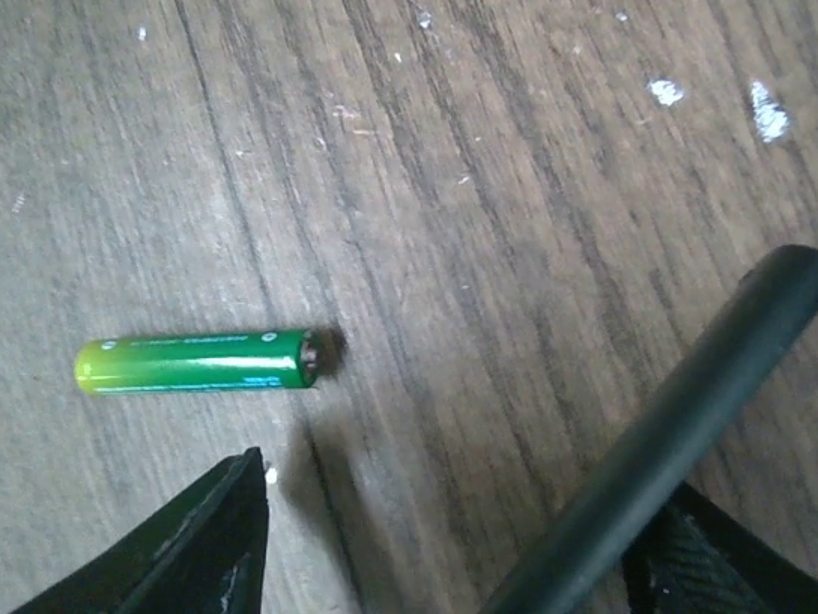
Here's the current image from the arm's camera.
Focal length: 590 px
To drag the dark bar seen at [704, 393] away from the green battery seen at [275, 358], should I pull it leftward in the picture? Format: JSON
=> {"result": "no"}
Is there more horizontal room between the dark bar and the left edge of the photo than between it and the right edge? Format: JSON
=> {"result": "yes"}
